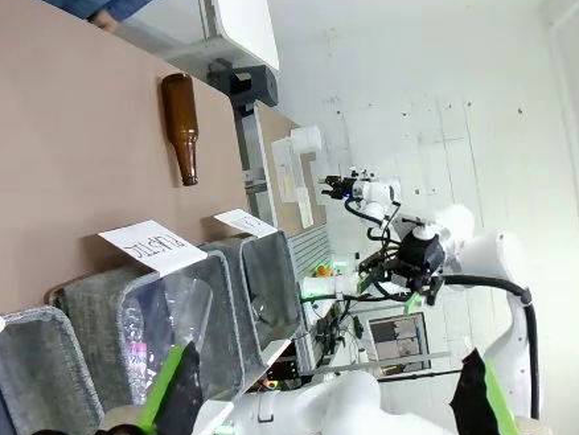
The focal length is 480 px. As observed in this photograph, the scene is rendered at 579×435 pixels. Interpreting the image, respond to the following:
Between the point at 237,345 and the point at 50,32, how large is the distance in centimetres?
52.1

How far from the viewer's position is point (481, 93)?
3069mm

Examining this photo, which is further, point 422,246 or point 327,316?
point 327,316

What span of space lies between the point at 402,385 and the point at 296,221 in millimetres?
1813

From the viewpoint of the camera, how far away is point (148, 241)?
58.3 cm

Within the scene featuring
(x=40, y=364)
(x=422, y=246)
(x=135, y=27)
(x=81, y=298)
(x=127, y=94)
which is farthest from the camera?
(x=135, y=27)

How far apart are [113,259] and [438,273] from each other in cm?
56.0

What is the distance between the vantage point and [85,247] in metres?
0.547

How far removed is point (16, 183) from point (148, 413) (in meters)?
0.431

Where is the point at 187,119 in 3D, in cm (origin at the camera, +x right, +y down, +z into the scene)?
(-17.4, -16.7, 79.4)

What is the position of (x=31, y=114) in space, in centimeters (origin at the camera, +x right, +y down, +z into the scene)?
(-29.1, -12.0, 48.1)

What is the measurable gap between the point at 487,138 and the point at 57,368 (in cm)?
319.7

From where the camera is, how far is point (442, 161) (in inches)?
125.96

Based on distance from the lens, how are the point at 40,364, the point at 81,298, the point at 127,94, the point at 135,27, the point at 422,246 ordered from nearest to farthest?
the point at 40,364 < the point at 81,298 < the point at 127,94 < the point at 422,246 < the point at 135,27

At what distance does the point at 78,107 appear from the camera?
57.0cm

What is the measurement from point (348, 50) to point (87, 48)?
2983mm

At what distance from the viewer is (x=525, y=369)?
0.847 metres

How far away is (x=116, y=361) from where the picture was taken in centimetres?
43.8

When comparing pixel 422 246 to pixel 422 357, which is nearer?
pixel 422 246

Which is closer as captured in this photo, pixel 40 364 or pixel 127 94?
pixel 40 364

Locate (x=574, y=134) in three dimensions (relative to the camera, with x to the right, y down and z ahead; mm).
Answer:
(1893, -580, 2785)

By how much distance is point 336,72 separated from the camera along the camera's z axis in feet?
11.082

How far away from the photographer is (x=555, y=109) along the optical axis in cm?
289.9
